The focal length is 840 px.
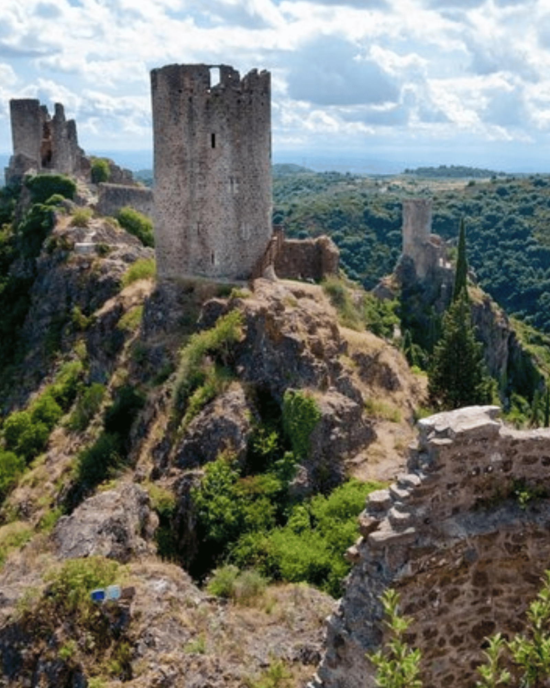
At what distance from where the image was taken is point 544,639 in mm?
6152

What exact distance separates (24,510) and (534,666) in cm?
1551

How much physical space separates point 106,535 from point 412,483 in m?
7.09

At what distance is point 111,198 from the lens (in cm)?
3541

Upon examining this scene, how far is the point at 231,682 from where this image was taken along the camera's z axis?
980cm

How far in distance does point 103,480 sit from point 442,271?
5100cm

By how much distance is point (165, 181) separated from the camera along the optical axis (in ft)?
73.5

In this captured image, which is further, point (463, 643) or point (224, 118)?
point (224, 118)

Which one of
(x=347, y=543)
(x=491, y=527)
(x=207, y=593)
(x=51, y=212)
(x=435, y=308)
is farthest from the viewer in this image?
(x=435, y=308)

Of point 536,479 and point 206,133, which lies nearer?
point 536,479

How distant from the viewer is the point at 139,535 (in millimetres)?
14016

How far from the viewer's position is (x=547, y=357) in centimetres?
7394

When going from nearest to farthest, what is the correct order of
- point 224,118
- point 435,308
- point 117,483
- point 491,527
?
point 491,527 → point 117,483 → point 224,118 → point 435,308

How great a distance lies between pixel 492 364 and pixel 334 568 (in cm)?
4874

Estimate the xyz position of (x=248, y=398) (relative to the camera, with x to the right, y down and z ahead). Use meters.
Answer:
(-0.55, 1.13, 17.55)

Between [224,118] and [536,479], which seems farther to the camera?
[224,118]

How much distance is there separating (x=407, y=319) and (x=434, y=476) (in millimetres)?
56028

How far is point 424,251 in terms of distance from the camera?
67.1m

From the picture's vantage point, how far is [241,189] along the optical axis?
22.3 meters

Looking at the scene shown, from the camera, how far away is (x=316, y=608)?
11883 mm

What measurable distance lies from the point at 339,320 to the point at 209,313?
157 inches

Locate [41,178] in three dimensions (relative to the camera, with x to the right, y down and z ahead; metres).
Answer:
(-9.88, -6.99, 35.75)

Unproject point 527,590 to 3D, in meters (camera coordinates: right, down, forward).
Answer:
(2.28, 2.22, 7.61)
